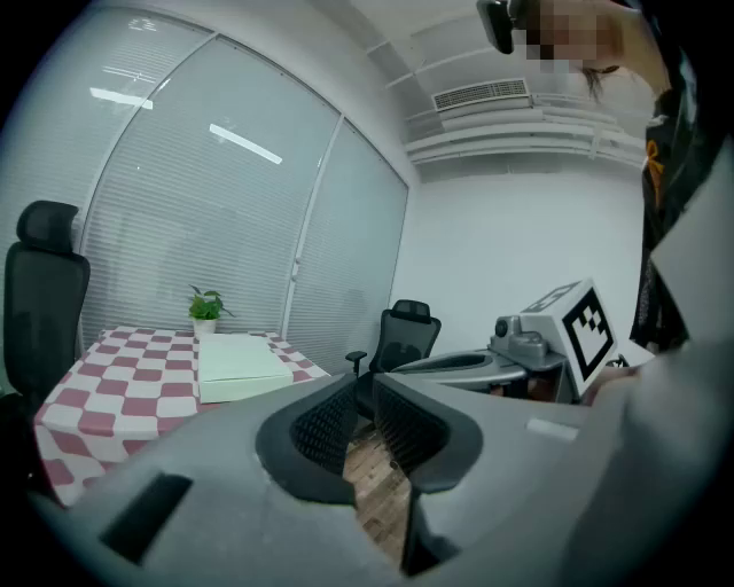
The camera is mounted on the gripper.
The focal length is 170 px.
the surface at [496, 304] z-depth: 135.8cm
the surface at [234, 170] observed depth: 63.0cm
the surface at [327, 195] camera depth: 107.9cm
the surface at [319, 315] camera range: 117.2cm
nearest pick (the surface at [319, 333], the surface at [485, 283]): the surface at [319, 333]
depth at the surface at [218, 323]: 69.9cm
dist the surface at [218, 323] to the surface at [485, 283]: 198.5cm
